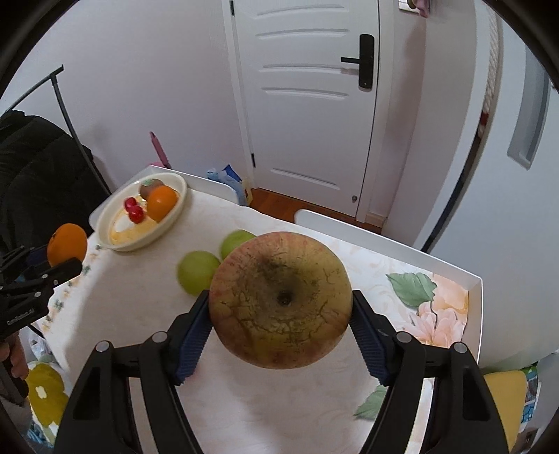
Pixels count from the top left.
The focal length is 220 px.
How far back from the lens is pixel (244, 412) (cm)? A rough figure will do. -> about 15 centimeters
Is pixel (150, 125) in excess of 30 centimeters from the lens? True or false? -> true
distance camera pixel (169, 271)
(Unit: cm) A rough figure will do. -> about 26 centimeters
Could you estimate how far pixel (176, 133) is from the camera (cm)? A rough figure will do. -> about 86 centimeters
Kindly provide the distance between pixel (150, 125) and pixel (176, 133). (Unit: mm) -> about 162 millimeters
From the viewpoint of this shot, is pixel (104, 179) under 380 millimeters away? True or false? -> false
